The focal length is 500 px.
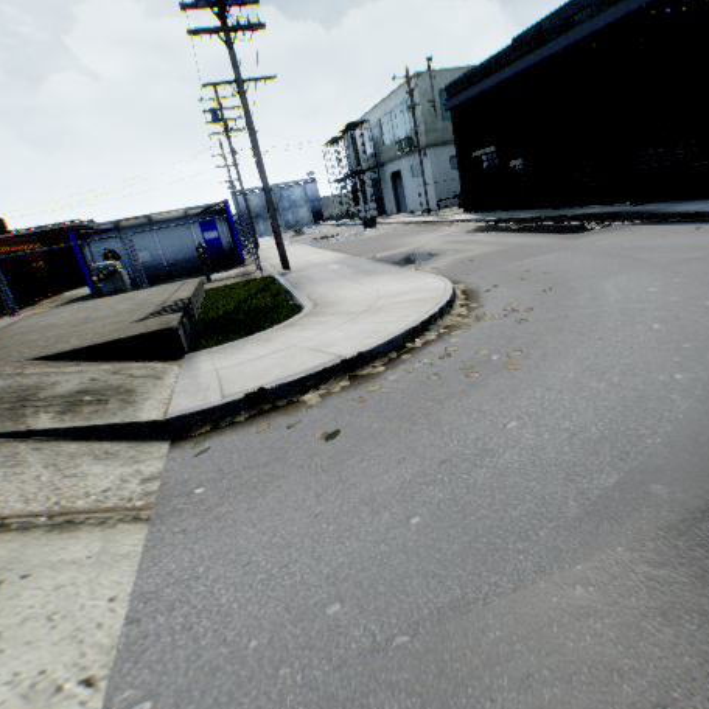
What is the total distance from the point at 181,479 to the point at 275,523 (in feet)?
4.60

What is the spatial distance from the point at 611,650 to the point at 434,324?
5869 millimetres

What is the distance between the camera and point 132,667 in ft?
8.63

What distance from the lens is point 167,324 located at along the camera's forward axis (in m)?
8.57

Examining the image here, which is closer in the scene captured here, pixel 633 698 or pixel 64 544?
pixel 633 698

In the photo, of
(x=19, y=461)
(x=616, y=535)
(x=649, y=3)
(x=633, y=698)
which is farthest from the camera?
(x=649, y=3)

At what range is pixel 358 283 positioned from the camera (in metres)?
12.0

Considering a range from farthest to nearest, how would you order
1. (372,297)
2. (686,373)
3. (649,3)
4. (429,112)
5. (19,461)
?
(429,112) → (649,3) → (372,297) → (19,461) → (686,373)

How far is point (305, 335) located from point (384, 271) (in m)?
5.67

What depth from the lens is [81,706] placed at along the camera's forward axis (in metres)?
2.45

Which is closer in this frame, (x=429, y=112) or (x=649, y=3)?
(x=649, y=3)

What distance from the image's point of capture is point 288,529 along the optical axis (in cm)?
345

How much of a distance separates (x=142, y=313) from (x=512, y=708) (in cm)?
1015

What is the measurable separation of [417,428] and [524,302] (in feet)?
14.4

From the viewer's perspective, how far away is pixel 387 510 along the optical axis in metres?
3.38

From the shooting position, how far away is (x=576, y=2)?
22.1 meters

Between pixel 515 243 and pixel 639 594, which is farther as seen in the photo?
pixel 515 243

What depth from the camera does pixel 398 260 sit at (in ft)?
53.8

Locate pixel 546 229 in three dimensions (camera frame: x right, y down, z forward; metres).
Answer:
(6.69, -4.30, 16.66)

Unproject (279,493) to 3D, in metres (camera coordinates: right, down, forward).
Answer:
(-0.56, 1.09, 3.94)

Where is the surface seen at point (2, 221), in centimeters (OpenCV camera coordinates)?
(-2970, -1126, 4676)

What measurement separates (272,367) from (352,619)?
4.38 meters

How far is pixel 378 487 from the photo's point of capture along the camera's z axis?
3685 millimetres
